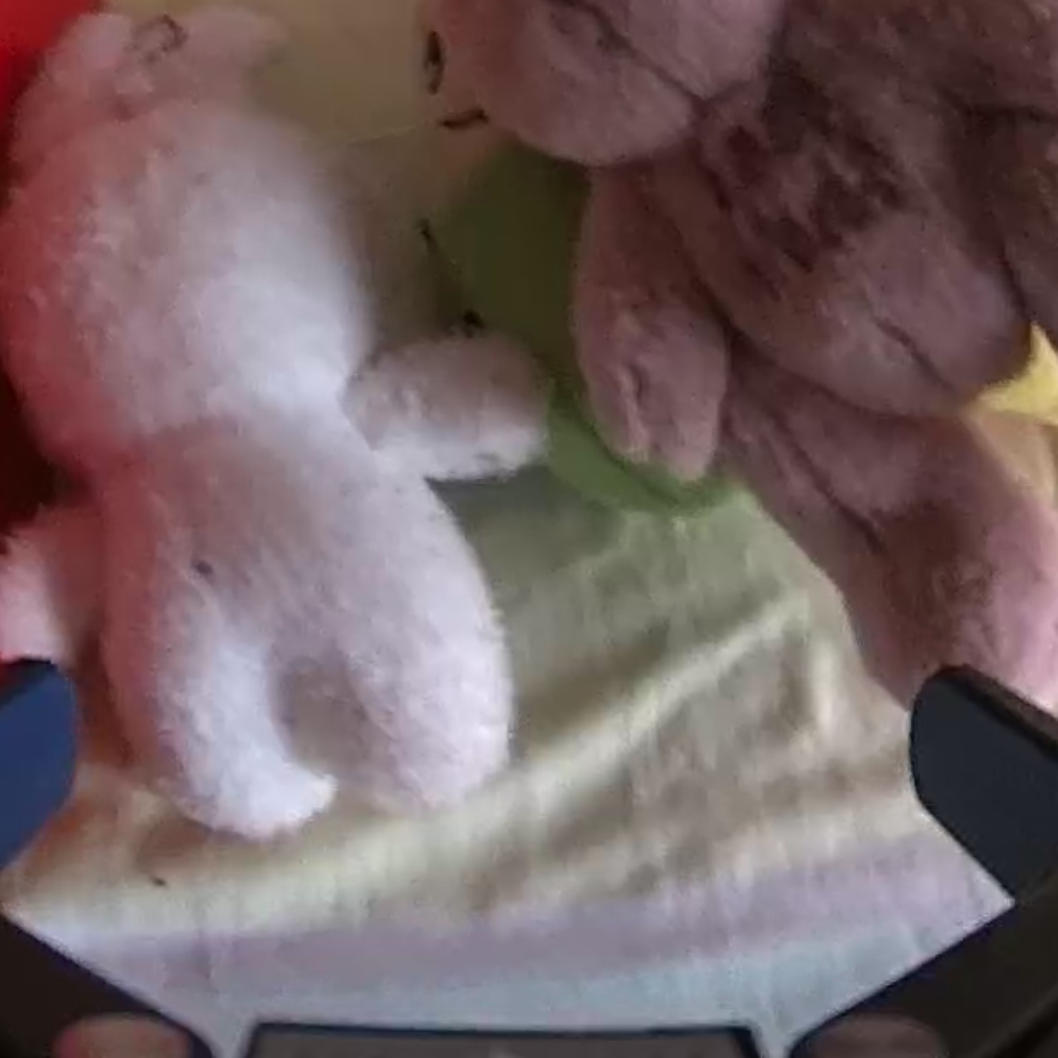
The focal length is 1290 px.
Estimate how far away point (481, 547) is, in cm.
24.3
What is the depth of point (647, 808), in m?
0.217
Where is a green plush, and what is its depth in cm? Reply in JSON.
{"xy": [509, 237], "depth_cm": 21.5}
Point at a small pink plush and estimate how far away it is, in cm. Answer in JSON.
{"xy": [296, 628], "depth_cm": 19.1}
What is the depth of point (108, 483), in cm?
20.1
